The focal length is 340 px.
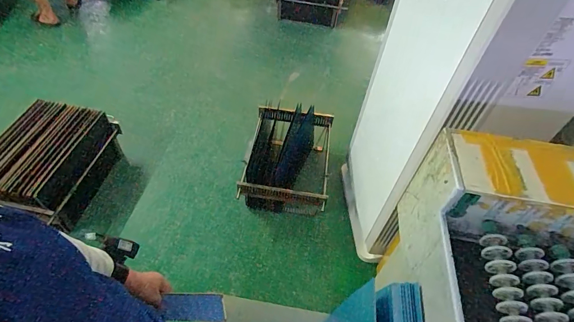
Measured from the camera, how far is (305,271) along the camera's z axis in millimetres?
1614

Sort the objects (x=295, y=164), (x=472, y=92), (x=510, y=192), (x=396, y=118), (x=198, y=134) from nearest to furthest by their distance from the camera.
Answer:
(x=510, y=192) → (x=472, y=92) → (x=396, y=118) → (x=295, y=164) → (x=198, y=134)

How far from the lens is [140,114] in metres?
2.484

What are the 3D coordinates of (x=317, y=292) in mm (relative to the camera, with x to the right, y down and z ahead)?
(138, 604, 1541)

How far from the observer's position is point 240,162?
6.694ft

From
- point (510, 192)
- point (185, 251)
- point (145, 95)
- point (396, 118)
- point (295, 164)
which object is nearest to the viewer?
point (510, 192)

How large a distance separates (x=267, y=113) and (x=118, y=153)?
912 millimetres

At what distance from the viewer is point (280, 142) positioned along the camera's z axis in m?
2.080

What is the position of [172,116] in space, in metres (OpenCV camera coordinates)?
(-0.843, -0.324, 2.467)

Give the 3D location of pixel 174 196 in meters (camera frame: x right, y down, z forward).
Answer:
(-0.628, 0.196, 1.874)

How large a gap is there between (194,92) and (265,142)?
3.195ft

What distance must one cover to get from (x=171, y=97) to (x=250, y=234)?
150.1cm

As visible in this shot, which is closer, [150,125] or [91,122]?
[91,122]

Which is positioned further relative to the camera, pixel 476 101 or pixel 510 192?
pixel 476 101

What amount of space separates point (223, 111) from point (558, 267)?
224.0 cm

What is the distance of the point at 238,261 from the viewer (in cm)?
161.7

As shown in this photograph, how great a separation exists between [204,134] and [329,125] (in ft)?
2.811

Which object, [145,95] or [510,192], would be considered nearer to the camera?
[510,192]

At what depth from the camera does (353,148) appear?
6.389 feet

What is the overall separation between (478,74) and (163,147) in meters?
1.885

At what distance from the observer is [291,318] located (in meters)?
0.933

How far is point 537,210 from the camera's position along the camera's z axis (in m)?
0.564

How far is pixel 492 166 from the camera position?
0.575 m
